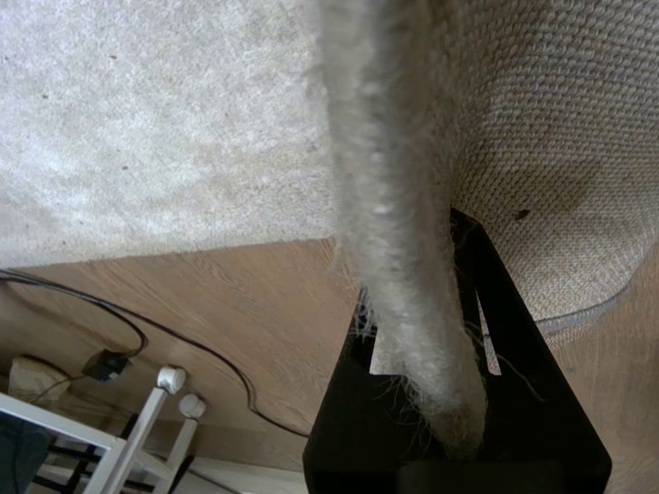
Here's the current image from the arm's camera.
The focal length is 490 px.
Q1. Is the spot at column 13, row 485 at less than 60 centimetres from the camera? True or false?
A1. False.

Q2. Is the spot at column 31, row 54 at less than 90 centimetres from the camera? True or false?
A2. True.

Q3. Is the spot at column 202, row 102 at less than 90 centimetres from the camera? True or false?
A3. True.

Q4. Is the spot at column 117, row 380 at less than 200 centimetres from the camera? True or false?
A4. True.

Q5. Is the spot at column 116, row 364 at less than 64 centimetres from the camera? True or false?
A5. False.

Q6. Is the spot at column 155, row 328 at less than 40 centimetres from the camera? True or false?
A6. False.

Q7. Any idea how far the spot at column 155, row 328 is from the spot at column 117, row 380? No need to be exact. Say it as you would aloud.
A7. Forty-four centimetres.

